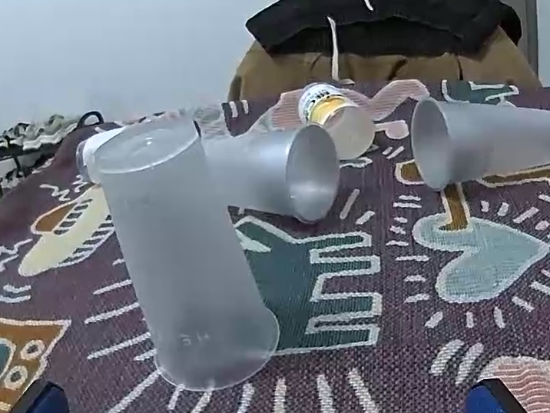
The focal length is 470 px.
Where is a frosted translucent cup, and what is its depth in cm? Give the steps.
Location: (211, 324)
Edges: (128, 272), (238, 237)
Size in the image = √((238 - 128)² + (272 - 237)²) = 115 px
True size ≈ 6.6 cm
Distance from the camera = focal length · true size / size in the image = 470 · 6.6 / 115 = 27.0 cm
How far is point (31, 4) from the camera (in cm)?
178.3
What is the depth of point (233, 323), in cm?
28.2
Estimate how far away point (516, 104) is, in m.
0.532
